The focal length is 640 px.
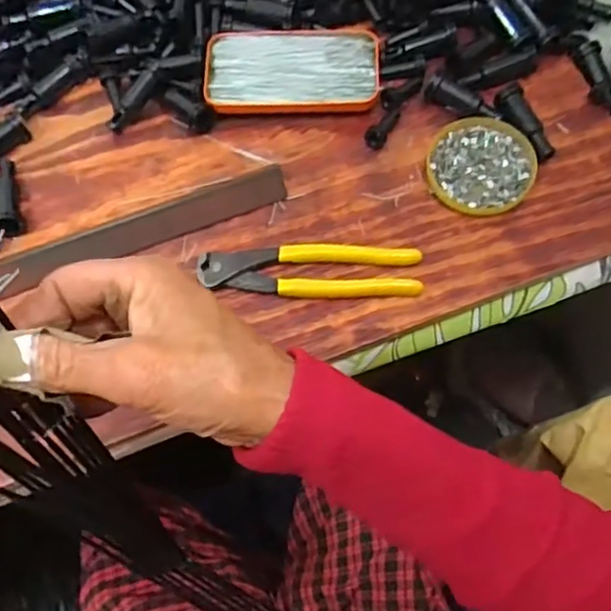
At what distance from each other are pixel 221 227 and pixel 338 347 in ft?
0.460

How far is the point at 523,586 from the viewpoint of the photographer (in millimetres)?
289

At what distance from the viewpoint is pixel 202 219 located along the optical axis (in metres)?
0.517

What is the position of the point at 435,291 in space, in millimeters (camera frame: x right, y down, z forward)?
(98, -10, 490)

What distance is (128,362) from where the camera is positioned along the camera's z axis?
24.3 centimetres

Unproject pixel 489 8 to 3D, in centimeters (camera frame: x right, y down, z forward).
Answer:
(15.5, -24.9, 56.9)

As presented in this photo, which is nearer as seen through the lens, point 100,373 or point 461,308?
point 100,373

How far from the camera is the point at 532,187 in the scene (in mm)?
523

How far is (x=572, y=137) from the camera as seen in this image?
1.789ft

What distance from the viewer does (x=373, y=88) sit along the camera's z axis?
0.548 metres

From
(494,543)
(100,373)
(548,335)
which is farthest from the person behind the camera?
(548,335)

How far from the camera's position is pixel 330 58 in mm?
565

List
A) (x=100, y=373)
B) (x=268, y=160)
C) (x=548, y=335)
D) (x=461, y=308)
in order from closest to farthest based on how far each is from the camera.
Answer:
(x=100, y=373) < (x=461, y=308) < (x=268, y=160) < (x=548, y=335)

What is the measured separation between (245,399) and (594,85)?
46.8 centimetres

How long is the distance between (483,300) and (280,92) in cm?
24.5

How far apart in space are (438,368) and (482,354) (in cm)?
9.5

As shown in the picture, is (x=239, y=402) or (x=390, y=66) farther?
(x=390, y=66)

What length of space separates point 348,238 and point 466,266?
93 mm

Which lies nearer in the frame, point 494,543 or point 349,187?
point 494,543

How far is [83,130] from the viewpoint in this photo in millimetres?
561

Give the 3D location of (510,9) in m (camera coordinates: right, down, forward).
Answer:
(0.171, -0.246, 0.563)

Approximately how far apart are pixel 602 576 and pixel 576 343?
87.0 centimetres

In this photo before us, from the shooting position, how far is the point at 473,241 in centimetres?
50.6
